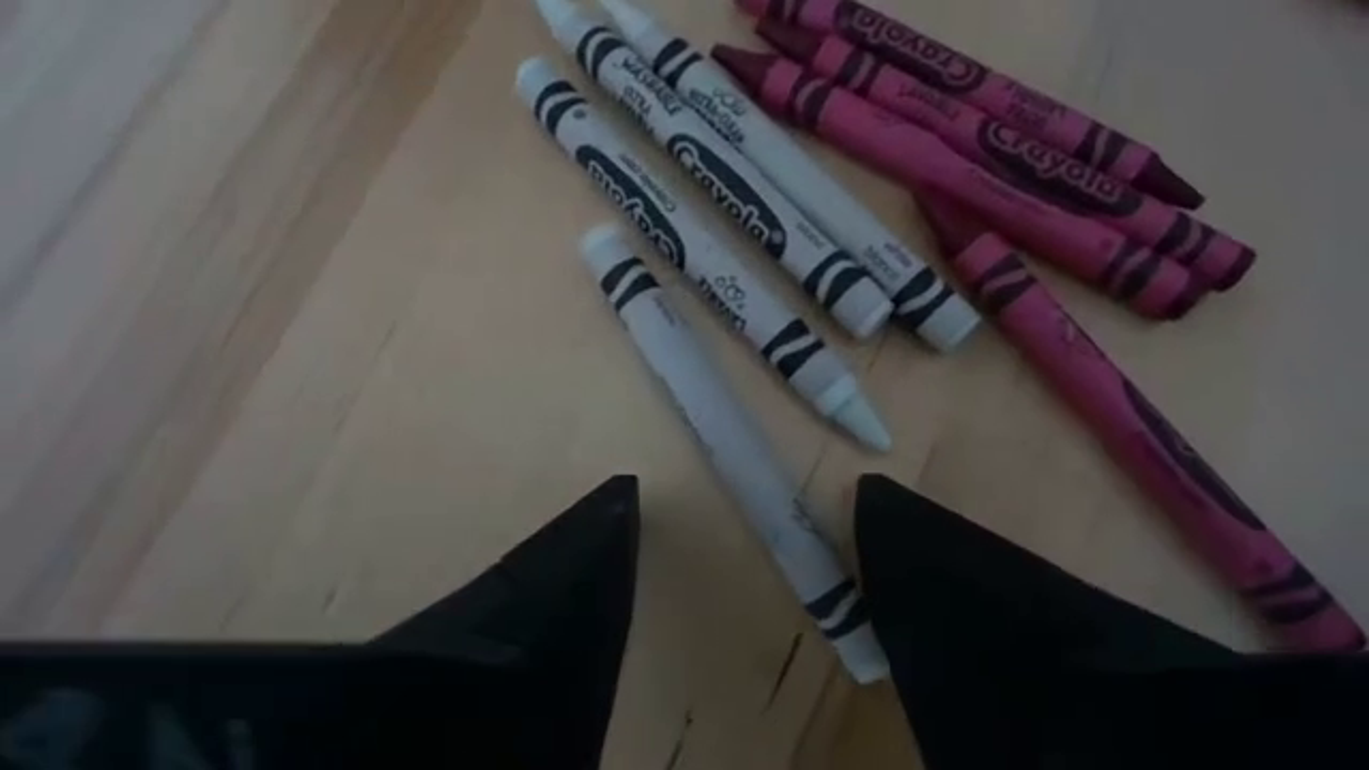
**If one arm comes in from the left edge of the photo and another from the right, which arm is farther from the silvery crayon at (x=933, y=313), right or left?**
Left.

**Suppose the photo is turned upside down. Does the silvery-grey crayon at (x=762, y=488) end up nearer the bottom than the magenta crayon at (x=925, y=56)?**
No.

